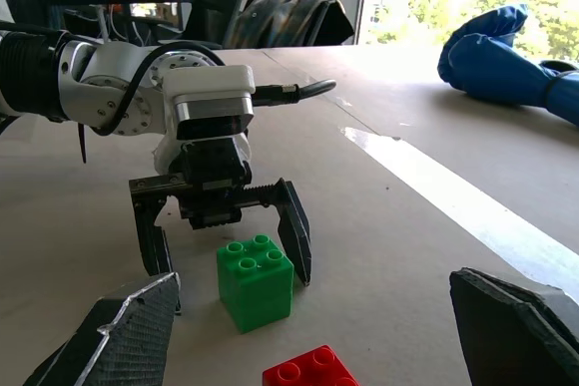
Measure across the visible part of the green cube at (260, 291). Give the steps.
Physical size ≈ 4.6 cm
Edge pixels: (242, 243), (271, 321)
Size in pixels = √((271 - 242)² + (321 - 243)²) = 83 px
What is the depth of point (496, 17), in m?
0.535
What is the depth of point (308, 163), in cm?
38.0
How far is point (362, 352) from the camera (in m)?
0.207
